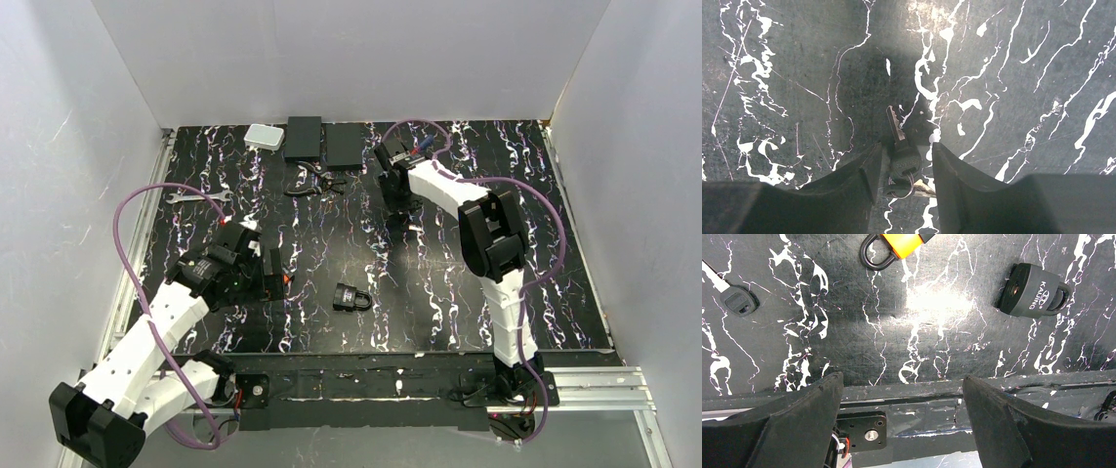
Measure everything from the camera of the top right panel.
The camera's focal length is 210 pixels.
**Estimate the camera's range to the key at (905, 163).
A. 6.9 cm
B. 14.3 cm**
B.

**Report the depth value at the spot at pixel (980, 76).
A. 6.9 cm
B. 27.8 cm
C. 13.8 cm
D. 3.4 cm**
C.

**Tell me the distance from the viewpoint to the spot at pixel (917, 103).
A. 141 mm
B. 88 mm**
A.

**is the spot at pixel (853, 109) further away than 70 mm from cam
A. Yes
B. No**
A.

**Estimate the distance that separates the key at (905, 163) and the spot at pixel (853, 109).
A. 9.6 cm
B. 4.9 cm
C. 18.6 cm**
B.

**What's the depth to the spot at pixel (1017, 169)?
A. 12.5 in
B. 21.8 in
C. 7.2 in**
C.

